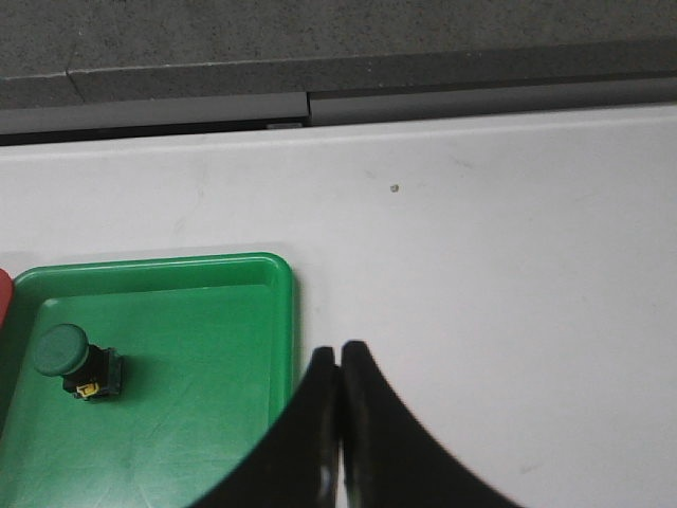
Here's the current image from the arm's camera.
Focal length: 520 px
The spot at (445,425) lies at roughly 40.0 centimetres from the camera.
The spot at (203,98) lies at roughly 55.0 centimetres from the camera.
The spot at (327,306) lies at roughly 45.9 centimetres from the camera.
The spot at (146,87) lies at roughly 51.4 centimetres from the camera.
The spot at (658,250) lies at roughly 47.8 centimetres from the camera.
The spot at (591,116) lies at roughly 56.8 centimetres from the camera.
